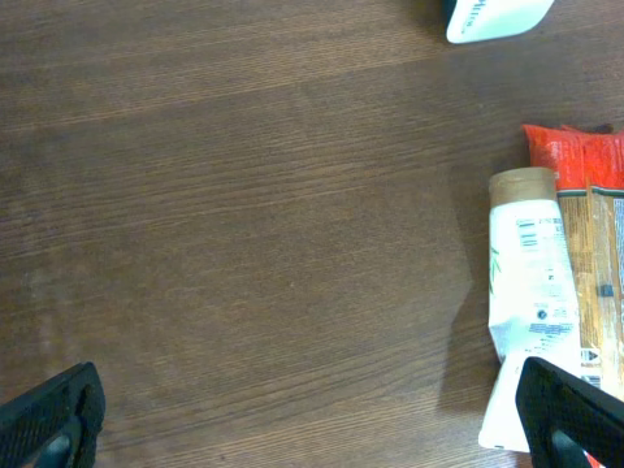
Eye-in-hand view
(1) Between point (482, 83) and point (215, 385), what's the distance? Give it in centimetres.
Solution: It's about 34.6 cm.
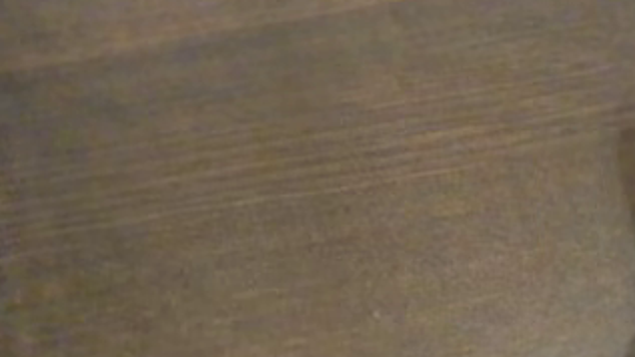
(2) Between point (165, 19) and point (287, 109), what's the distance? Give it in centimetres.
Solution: It's about 9.0 cm.
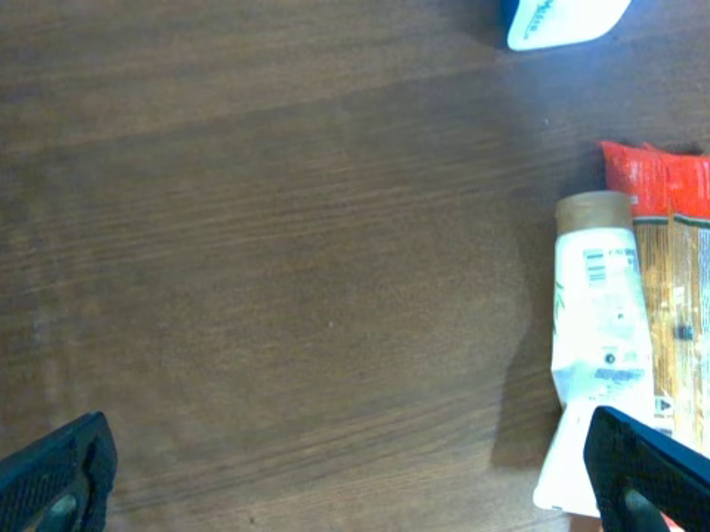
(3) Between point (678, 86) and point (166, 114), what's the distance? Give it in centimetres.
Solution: It's about 41.1 cm.
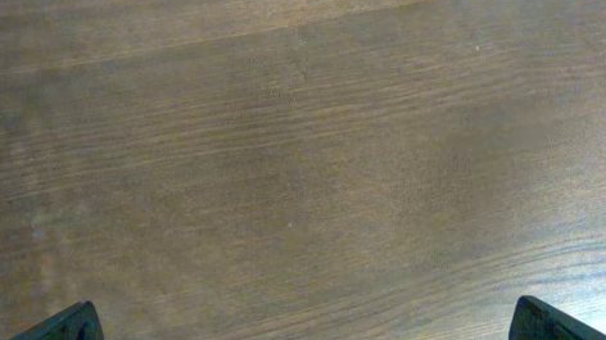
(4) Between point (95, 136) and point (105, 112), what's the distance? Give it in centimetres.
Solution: It's about 2.3 cm.
